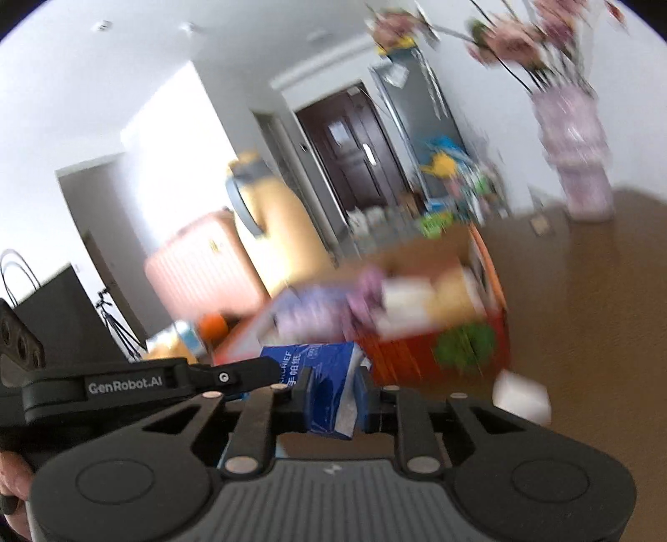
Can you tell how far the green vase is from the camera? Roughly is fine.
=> I can't see the green vase here.
Where in the image do you see any box, and how far from the camera (in cm)?
=> (420, 358), 26cm
is the spot at (75, 245) more distant from the lens than the spot at (496, 285)
=> yes
